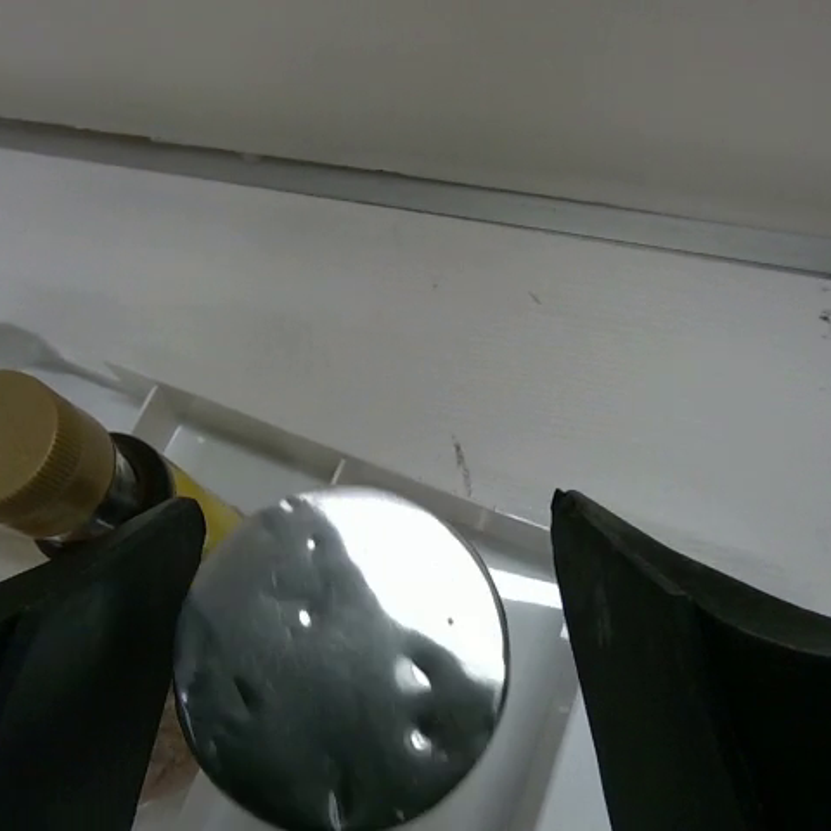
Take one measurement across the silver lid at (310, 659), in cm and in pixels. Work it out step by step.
True size ≈ 5.4 cm
Edges: (175, 659), (508, 659)
Size in pixels = 508 − 175 = 333 px
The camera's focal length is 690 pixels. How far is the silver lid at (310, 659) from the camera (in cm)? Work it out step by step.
Distance from the camera = focal length × true size ÷ size in pixels = 690 × 5.4 ÷ 333 = 11.2 cm
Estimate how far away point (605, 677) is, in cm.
11.4
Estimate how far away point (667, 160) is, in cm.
30.5
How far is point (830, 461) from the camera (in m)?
0.276
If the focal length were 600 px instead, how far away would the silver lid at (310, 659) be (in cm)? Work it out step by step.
Distance from the camera = focal length × true size ÷ size in pixels = 600 × 5.4 ÷ 333 = 9.7 cm
